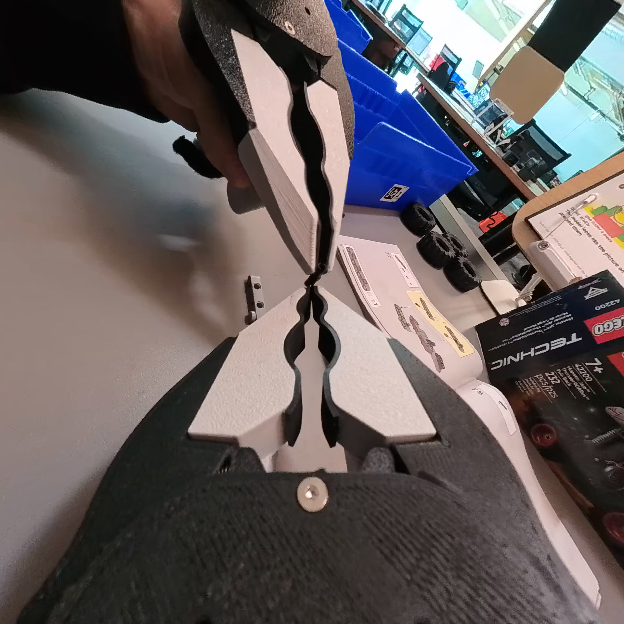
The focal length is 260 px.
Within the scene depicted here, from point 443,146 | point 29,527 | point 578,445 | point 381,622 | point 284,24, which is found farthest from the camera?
point 443,146

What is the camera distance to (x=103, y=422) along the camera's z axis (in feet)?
0.39

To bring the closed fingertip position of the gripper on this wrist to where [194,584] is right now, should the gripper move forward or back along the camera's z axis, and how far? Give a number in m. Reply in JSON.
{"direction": "back", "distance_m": 0.113}

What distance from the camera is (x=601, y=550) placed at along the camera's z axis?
0.845ft

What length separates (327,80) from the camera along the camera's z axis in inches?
5.60

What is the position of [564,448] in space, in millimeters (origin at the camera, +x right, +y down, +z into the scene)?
(261, 141, 271)

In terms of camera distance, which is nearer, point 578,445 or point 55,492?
point 55,492

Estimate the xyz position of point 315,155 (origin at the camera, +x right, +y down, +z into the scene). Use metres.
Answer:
(0.002, -0.081, 0.135)

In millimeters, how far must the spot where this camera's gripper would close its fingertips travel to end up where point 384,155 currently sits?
222

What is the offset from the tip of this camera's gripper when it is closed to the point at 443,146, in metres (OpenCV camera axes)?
(0.228, -0.274, 0.302)

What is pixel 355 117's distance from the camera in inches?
18.14

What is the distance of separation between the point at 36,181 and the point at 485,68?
6.89m

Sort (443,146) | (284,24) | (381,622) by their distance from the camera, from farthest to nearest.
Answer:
(443,146) > (284,24) > (381,622)

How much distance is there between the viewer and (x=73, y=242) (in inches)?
5.95

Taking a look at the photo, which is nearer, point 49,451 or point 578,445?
point 49,451

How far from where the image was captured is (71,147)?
0.595 feet

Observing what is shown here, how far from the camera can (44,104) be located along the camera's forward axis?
187 mm

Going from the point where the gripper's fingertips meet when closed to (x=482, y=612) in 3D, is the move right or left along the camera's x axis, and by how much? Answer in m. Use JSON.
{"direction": "right", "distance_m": 0.024}

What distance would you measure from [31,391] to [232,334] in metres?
0.09

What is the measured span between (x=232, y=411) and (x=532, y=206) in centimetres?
50.1

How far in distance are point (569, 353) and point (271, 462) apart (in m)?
0.30

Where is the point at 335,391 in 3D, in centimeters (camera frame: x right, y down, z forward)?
(0.7, 2.3, 7.5)

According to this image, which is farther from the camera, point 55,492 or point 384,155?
point 384,155

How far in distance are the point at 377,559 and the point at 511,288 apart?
63.2cm

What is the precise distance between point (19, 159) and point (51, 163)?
0.01 metres

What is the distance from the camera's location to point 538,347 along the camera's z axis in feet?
0.93

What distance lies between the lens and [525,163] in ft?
4.69
